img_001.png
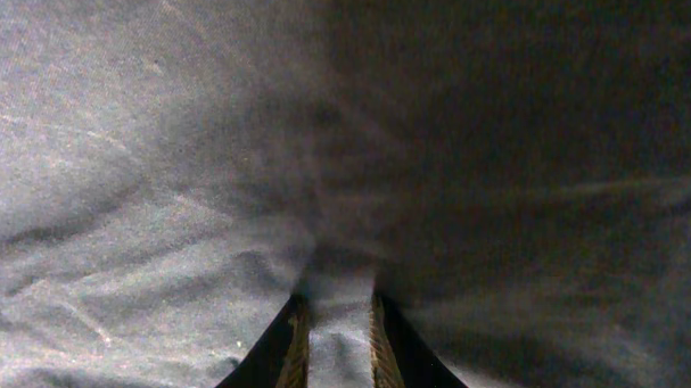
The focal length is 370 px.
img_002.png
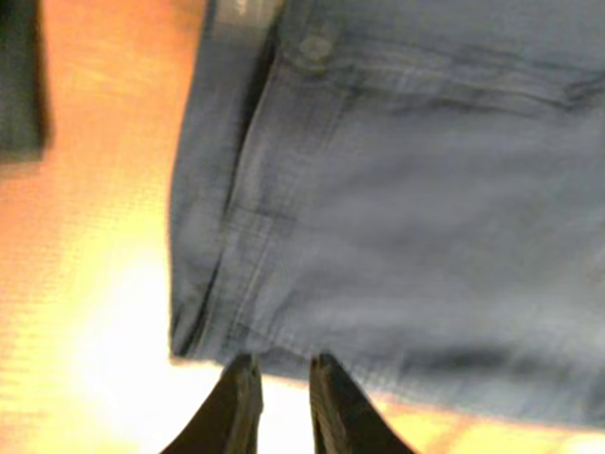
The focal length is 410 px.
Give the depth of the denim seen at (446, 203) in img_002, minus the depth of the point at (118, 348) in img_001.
147mm
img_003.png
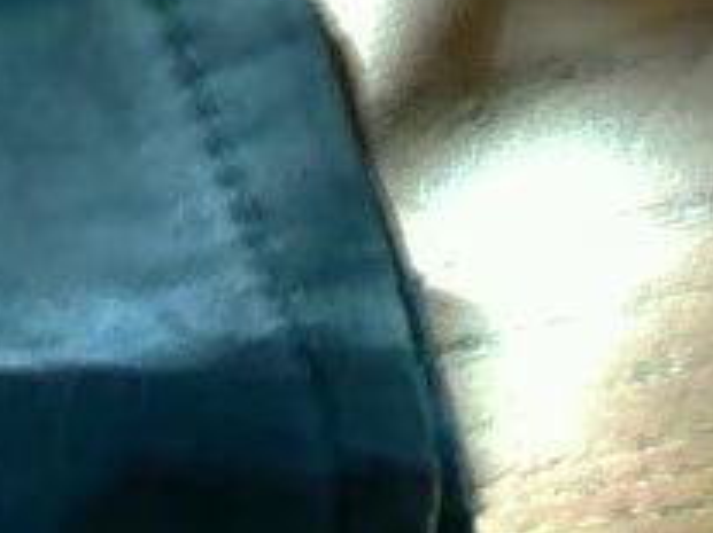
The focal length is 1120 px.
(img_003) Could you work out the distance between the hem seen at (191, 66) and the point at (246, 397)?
37mm
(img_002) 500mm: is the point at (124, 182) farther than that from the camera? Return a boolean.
false
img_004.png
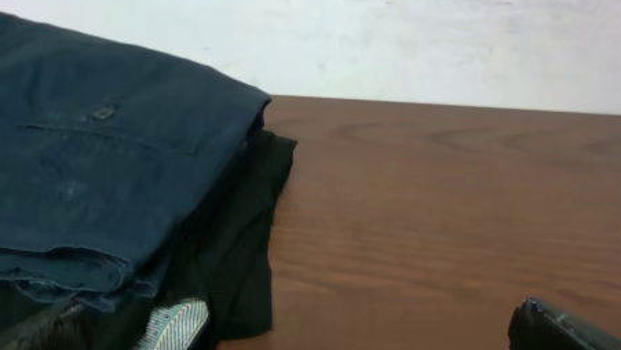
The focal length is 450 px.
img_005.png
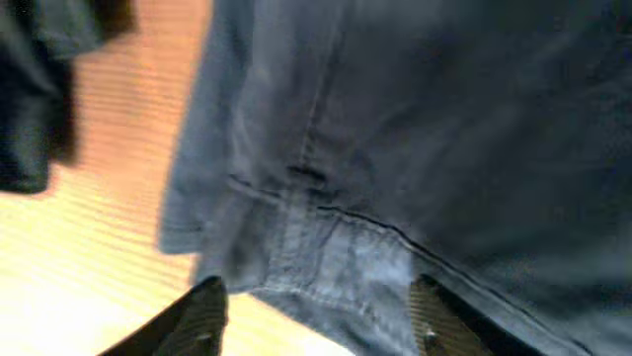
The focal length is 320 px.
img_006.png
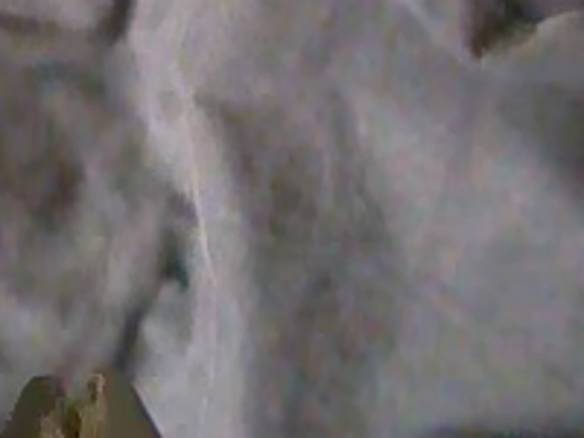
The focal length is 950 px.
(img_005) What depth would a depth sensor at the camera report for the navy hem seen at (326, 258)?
106mm
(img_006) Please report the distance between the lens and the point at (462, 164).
194mm
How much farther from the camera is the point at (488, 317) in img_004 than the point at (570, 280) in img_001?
233mm
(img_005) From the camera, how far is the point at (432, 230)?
96mm
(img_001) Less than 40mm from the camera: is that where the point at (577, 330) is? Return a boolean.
false
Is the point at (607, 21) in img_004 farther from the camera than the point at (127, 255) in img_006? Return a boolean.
true
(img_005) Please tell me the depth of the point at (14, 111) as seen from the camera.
128mm
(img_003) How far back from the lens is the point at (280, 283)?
103mm
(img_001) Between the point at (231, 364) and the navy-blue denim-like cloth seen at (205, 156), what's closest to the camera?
the navy-blue denim-like cloth seen at (205, 156)
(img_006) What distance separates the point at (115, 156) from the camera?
209mm
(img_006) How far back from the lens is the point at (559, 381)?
184mm
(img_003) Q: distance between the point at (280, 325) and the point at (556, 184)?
27mm
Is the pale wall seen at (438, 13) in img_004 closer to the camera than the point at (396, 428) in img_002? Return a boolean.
false
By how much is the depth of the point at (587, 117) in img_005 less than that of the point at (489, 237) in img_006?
109mm
